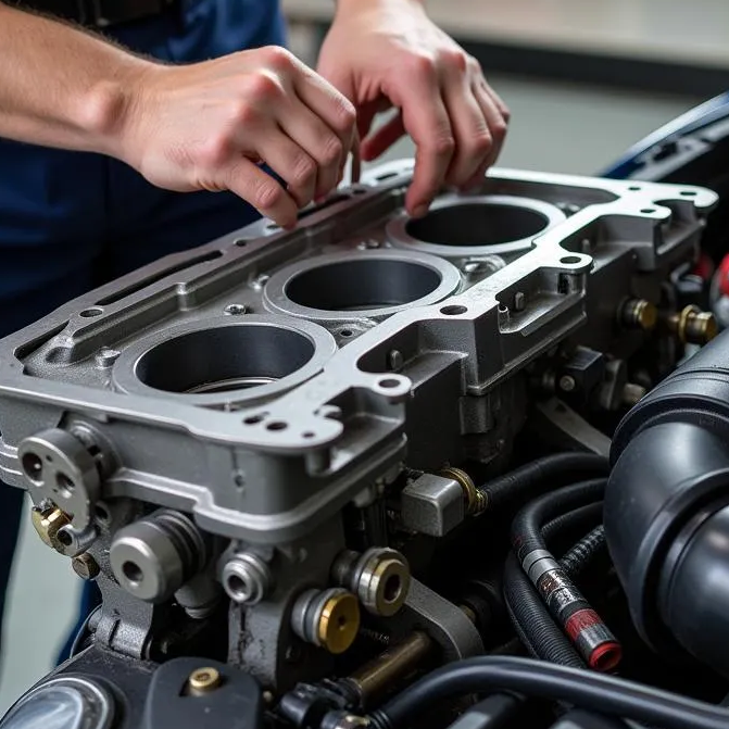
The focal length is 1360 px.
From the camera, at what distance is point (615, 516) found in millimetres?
739

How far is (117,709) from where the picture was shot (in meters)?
0.75

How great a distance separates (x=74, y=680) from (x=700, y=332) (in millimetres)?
538

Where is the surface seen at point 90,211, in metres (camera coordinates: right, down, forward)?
(-0.25, -0.14, 1.25)

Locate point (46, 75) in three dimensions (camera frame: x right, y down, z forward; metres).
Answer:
(-0.23, -0.21, 1.00)

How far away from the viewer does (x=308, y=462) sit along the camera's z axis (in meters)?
0.69

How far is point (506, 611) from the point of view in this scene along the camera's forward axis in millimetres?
850

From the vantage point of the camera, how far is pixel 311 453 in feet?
2.24

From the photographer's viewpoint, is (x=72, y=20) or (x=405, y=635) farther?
(x=72, y=20)

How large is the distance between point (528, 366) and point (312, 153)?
216mm

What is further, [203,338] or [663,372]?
[663,372]

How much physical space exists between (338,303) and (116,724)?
38 centimetres

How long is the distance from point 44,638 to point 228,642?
152 cm

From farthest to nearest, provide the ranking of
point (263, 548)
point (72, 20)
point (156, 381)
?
point (72, 20) → point (156, 381) → point (263, 548)

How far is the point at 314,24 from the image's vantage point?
5.17 metres

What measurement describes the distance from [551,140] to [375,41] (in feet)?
10.6

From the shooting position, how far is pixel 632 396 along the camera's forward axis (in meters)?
1.02

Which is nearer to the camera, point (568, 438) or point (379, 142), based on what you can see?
point (568, 438)

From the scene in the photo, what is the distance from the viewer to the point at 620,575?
0.73 meters

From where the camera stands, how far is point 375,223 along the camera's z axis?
1099 mm

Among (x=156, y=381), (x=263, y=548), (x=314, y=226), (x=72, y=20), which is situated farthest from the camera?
(x=72, y=20)

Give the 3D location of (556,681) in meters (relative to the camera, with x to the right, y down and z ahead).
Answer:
(0.09, 0.15, 0.67)

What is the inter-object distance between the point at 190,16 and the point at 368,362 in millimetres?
682
